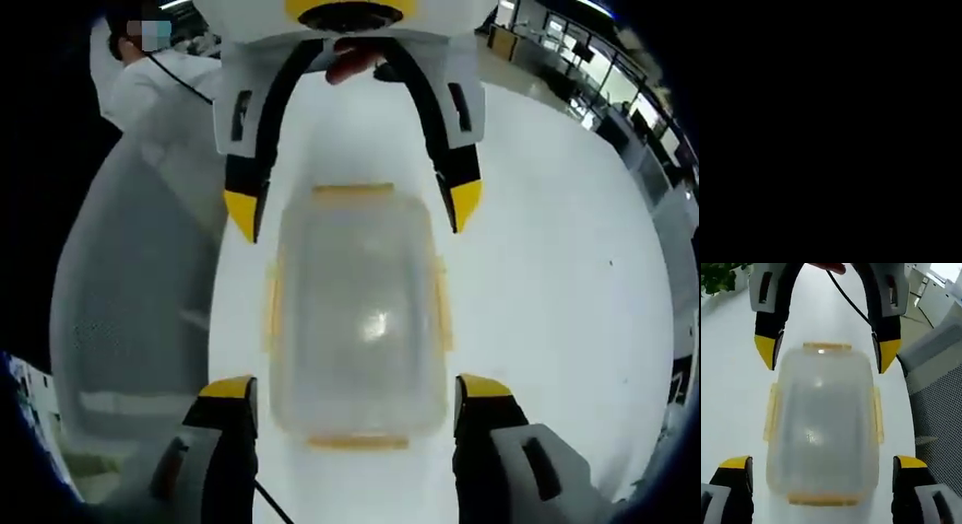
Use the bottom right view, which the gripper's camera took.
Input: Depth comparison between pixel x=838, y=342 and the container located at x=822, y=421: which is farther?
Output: pixel x=838, y=342
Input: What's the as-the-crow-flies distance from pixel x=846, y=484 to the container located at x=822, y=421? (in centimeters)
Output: 10.2 cm
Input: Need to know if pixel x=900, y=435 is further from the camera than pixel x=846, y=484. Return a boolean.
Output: true
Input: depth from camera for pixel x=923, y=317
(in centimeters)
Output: 191.5 cm
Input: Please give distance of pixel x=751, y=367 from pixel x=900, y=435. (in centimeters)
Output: 29.4 cm
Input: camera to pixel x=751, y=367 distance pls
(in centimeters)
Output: 23.0 cm
